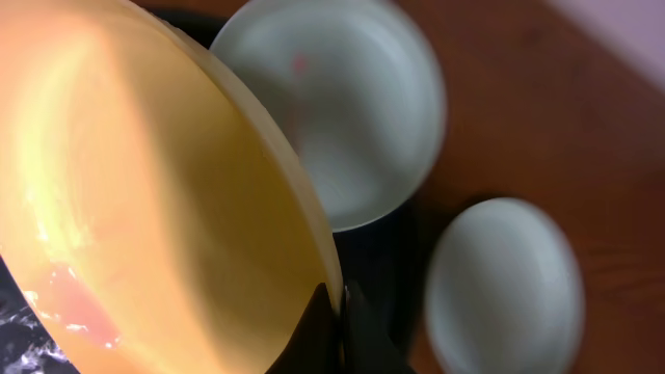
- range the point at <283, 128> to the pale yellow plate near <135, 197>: 16.8 cm
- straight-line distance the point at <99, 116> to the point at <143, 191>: 3.1 cm
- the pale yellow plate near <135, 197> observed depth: 12.1 cm
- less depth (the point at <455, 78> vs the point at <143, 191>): the point at <143, 191>
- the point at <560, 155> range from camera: 41.2 cm
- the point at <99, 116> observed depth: 11.8 cm
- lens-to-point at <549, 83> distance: 42.7 cm
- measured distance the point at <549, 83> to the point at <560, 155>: 9.4 cm
